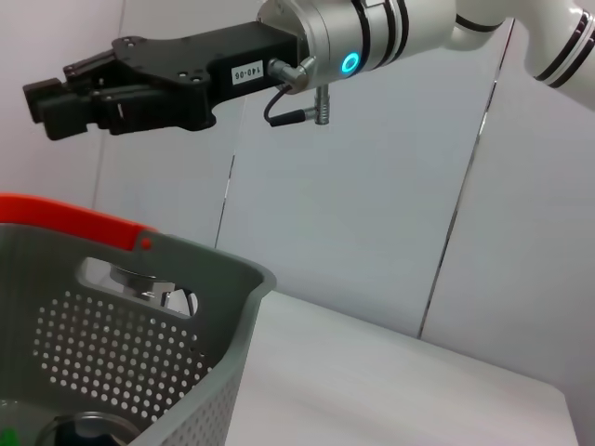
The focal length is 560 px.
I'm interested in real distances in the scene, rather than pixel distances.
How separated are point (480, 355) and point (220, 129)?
1.839ft

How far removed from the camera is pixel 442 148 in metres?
0.873

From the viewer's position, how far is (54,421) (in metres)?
0.429

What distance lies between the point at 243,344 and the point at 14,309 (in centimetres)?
23.9

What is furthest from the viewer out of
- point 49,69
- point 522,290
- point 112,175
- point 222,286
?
point 522,290

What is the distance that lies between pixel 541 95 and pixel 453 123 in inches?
4.94

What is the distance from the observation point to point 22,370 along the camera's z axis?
49.7cm

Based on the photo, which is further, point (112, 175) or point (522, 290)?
point (522, 290)

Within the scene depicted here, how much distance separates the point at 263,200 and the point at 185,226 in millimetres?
140

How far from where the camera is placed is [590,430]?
2.809ft

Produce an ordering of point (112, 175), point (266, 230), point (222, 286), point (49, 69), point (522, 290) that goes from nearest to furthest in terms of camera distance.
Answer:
point (222, 286), point (49, 69), point (112, 175), point (522, 290), point (266, 230)

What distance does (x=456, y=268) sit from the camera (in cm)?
89.0

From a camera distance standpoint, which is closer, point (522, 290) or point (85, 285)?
point (85, 285)

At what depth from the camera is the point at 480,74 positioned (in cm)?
84.3

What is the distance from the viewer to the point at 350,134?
0.915 metres

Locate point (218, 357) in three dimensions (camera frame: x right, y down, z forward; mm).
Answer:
(-58, 105, 454)

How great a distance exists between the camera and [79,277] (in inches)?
18.94

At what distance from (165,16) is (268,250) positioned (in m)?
0.433

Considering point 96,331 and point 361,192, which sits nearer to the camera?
point 96,331

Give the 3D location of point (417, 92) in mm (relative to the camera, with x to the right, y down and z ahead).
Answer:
(195, -207, 875)

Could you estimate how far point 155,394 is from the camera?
1.572 ft

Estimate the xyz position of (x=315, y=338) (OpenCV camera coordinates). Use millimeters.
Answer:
(35, 161, 815)

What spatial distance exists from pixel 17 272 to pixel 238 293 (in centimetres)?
19.2
